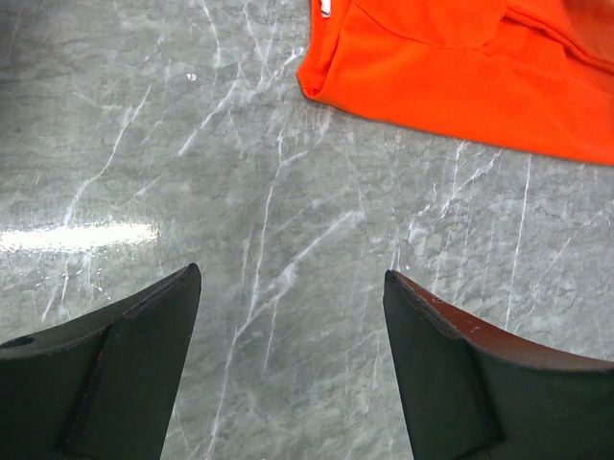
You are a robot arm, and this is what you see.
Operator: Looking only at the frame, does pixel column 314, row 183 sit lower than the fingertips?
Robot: No.
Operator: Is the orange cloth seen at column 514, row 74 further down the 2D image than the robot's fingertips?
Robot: No.
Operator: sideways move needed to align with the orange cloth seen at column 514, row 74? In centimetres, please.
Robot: Estimate: 24.6 cm to the right.
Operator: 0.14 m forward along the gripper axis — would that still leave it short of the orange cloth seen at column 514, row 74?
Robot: yes
